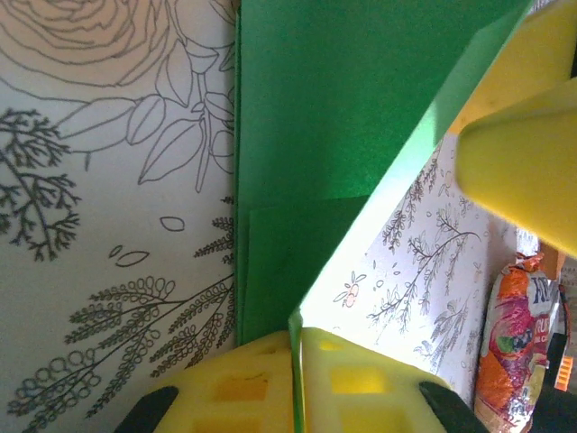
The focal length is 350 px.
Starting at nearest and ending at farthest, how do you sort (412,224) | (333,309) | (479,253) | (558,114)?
(558,114) < (333,309) < (412,224) < (479,253)

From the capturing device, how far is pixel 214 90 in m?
0.076

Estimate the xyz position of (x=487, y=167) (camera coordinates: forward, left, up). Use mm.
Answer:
(69, -39, 10)

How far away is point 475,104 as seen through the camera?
129 millimetres

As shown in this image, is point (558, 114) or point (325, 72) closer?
point (558, 114)

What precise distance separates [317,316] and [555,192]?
71mm

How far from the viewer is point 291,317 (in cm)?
8.8

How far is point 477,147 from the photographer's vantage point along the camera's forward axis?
2.74 inches

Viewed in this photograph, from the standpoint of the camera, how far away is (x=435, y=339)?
189 mm

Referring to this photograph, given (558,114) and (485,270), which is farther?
(485,270)

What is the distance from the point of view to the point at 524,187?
65mm

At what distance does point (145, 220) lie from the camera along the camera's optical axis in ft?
0.222

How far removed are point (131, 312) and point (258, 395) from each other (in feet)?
0.095

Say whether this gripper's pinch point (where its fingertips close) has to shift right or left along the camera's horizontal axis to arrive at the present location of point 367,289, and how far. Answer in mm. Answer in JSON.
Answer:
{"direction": "right", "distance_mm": 26}

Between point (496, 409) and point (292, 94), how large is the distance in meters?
0.267

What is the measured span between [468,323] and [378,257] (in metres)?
0.138

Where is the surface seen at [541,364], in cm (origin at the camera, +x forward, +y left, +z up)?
(27.4, -19.7, -11.7)

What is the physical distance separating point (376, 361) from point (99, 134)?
0.068 metres

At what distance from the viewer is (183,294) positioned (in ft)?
0.246

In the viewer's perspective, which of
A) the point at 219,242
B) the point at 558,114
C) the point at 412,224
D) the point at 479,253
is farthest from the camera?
the point at 479,253

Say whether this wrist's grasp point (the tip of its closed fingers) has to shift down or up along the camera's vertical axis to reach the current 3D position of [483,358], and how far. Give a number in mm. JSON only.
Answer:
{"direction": "down", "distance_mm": 67}

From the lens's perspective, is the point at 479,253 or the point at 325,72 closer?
the point at 325,72

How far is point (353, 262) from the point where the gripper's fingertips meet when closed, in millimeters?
35

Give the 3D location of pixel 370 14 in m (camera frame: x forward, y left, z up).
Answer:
(0.087, -0.020, 0.051)

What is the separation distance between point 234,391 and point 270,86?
0.067 meters

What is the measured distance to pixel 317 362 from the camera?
0.072m

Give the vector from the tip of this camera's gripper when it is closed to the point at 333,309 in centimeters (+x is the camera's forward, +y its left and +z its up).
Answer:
(2.2, -1.2, 0.4)
